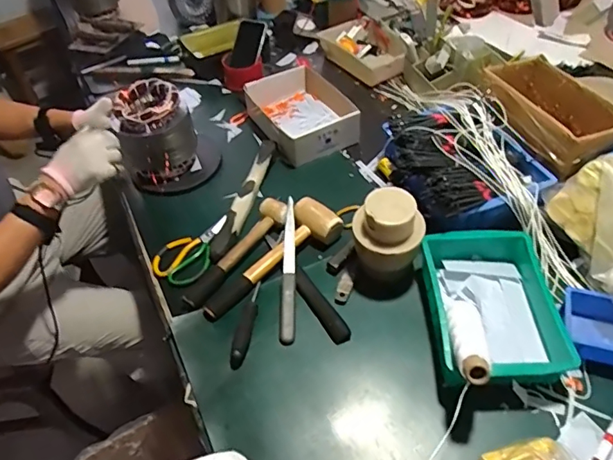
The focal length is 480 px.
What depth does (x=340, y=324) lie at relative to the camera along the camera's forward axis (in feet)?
2.529

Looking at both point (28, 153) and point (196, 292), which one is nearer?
point (196, 292)

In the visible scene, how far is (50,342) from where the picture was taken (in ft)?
3.247

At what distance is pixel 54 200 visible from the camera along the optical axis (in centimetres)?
83.4

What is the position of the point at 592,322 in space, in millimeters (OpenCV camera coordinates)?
(450, 145, 760)

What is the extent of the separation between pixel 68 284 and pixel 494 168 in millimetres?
909

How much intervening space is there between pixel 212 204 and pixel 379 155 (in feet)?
1.379

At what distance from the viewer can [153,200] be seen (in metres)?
1.114

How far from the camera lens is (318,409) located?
0.706 metres

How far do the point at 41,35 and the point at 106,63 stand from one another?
2.991ft

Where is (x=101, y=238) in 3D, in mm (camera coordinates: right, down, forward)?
(-534, 23, 1256)

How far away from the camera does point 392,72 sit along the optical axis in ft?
3.928

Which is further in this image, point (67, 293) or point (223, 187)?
point (223, 187)

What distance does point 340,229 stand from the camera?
900mm

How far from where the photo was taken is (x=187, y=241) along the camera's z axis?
91.4 cm

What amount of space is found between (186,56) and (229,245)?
0.662 meters

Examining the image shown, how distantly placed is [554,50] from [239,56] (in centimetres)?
83.3

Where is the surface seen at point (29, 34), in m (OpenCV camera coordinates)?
(-1.105, -0.782, 1.930)

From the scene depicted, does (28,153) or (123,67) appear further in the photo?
(28,153)

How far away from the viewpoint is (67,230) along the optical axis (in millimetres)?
1174

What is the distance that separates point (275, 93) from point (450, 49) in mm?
413

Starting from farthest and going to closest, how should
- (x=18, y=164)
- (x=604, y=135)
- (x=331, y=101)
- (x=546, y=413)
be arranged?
1. (x=18, y=164)
2. (x=331, y=101)
3. (x=604, y=135)
4. (x=546, y=413)

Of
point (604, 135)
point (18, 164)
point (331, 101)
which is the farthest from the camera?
point (18, 164)
